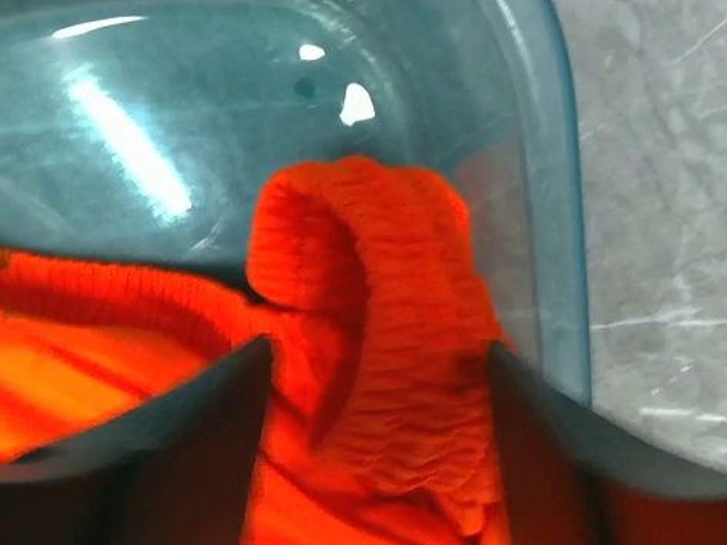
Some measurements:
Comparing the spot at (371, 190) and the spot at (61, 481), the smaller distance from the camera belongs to the spot at (61, 481).
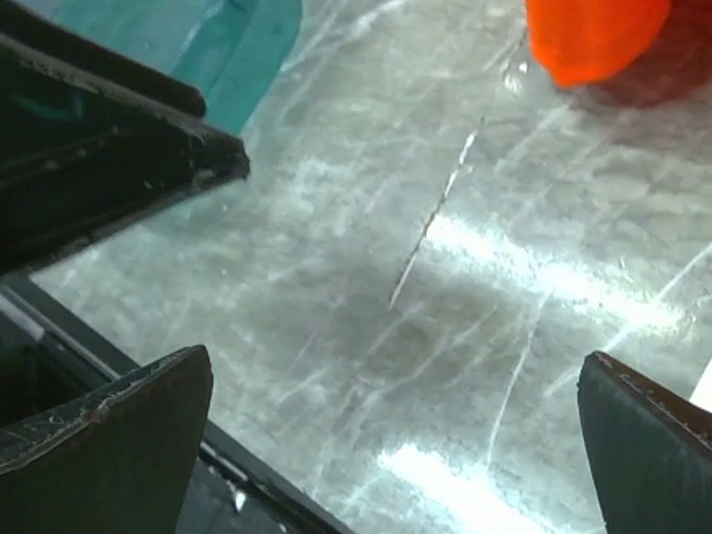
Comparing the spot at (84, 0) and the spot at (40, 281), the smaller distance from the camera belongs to the spot at (40, 281).
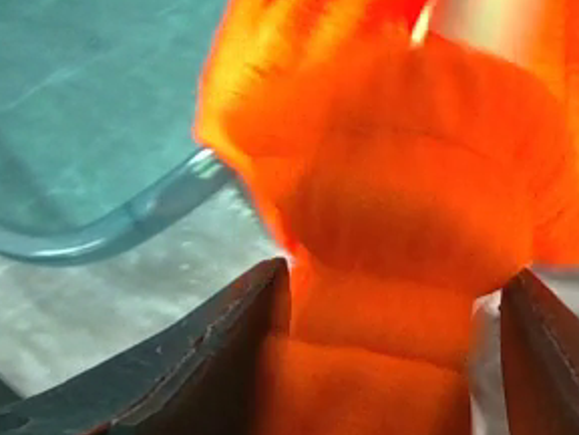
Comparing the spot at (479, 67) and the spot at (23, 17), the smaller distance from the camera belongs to the spot at (479, 67).
